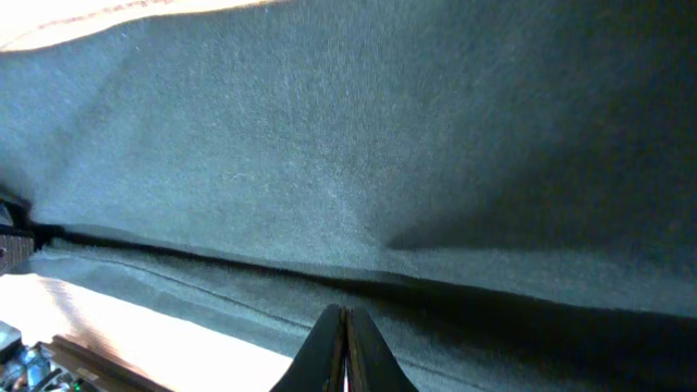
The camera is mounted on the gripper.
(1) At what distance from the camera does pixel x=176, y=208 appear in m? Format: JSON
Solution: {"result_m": 0.162}
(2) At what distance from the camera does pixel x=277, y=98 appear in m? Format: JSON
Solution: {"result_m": 0.107}
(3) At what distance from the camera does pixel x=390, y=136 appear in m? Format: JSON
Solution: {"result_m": 0.097}
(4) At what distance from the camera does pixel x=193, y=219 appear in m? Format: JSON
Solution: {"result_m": 0.162}
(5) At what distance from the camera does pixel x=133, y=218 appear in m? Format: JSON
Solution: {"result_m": 0.185}
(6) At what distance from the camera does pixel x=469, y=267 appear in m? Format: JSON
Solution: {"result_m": 0.103}
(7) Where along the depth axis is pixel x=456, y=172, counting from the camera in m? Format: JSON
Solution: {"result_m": 0.092}
